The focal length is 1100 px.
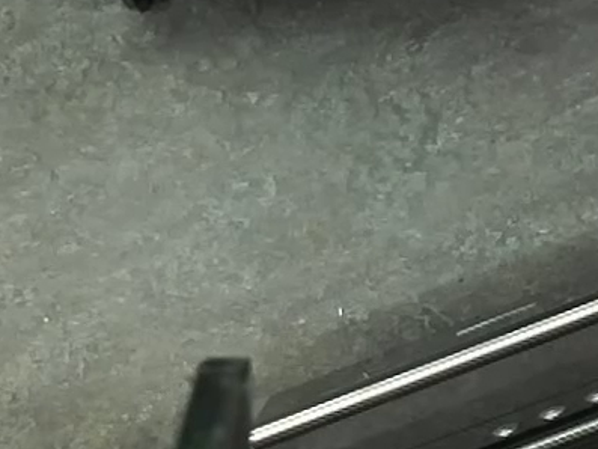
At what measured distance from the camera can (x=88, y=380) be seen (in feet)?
4.621

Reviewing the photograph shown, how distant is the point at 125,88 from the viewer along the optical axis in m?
1.377

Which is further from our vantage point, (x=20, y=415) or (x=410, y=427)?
(x=20, y=415)

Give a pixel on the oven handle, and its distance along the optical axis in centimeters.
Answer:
[553,327], 75.2 centimeters

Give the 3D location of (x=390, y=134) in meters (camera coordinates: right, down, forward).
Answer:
(0.110, -0.107, 1.323)

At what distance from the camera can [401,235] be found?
52.14 inches

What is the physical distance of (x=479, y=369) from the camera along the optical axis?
30.05 inches

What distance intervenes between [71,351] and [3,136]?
0.286 m

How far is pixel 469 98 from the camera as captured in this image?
130.7 cm

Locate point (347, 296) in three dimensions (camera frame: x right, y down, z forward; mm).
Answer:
(59, 87, 1338)

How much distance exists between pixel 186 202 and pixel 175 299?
0.121 m

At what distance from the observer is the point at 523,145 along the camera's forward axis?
1.299m

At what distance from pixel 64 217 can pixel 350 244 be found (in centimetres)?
36.6

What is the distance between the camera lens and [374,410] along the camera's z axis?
29.69 inches

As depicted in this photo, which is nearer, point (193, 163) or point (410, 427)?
point (410, 427)

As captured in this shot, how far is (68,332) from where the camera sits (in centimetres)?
141.0

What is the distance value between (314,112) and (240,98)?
0.304 ft
